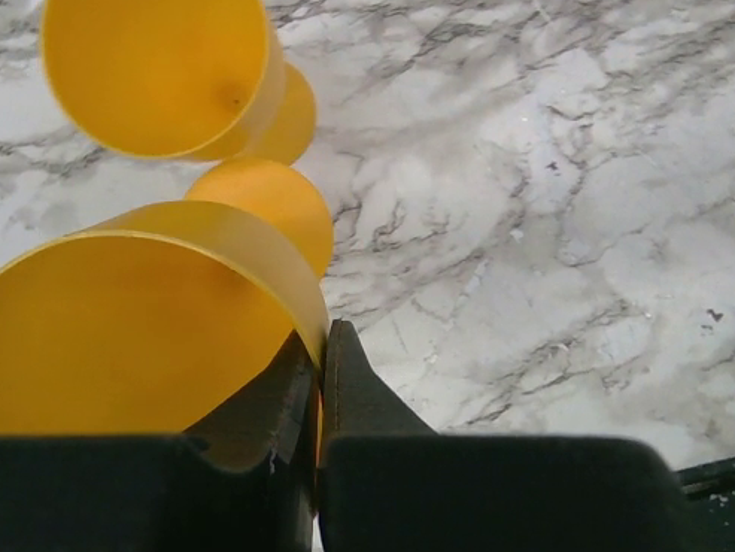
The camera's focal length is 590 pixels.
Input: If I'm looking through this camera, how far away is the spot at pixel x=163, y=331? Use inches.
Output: about 6.9 in
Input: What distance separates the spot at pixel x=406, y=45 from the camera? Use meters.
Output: about 0.356 m
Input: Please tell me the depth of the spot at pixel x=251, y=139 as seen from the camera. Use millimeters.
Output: about 240 mm
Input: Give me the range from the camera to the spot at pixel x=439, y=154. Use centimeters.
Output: about 36.3 cm
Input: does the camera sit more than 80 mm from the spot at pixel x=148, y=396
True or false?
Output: true
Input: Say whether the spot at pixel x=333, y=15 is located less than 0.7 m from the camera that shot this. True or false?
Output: true
